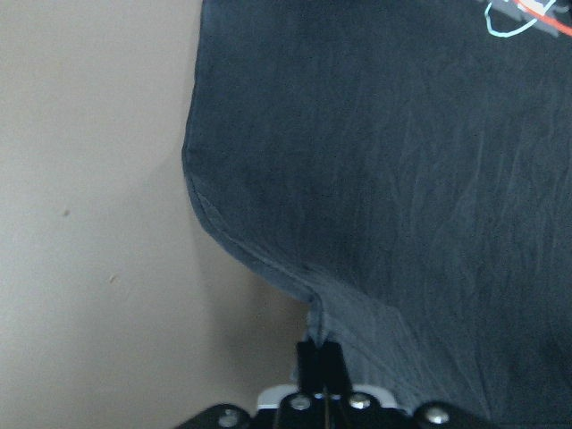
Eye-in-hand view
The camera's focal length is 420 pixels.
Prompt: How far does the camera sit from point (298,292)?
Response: 0.208 m.

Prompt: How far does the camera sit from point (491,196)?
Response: 0.308 m.

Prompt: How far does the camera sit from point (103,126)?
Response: 0.234 m.

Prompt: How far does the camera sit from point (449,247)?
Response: 0.288 m.

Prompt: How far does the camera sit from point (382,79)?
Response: 0.303 m.

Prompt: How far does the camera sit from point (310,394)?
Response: 0.120 m.

